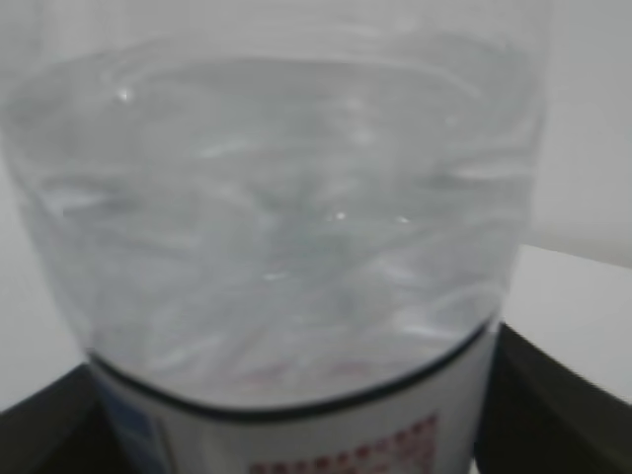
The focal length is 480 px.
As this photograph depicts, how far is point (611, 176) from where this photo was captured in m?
0.261

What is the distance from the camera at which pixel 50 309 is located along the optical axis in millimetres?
254

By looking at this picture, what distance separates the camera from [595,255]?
28.6 centimetres

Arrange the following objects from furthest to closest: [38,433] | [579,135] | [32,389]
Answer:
[579,135] → [32,389] → [38,433]

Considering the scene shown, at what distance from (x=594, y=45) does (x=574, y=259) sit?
11.2cm

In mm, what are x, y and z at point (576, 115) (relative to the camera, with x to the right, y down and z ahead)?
(134, -54, 254)

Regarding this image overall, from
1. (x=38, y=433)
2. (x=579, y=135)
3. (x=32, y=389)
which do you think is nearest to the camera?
(x=38, y=433)

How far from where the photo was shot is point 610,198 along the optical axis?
267mm

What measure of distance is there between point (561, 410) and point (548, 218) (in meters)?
0.243

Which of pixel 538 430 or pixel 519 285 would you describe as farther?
pixel 519 285

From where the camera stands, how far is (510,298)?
0.806 ft

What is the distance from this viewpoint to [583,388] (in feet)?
0.245

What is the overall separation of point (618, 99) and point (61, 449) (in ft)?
0.885

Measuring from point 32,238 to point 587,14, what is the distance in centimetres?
33.8

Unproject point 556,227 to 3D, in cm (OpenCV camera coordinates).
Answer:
(14.1, 0.5, 28.9)

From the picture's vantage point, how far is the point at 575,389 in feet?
0.244

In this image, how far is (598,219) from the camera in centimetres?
27.5

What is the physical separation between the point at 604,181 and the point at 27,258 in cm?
33.5

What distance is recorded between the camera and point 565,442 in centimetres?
6.8

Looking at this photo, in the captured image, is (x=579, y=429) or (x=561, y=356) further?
(x=561, y=356)

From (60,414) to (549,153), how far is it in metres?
0.267

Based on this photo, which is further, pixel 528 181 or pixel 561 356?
pixel 528 181

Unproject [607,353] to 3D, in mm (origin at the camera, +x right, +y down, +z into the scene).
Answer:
(125, 58, 212)
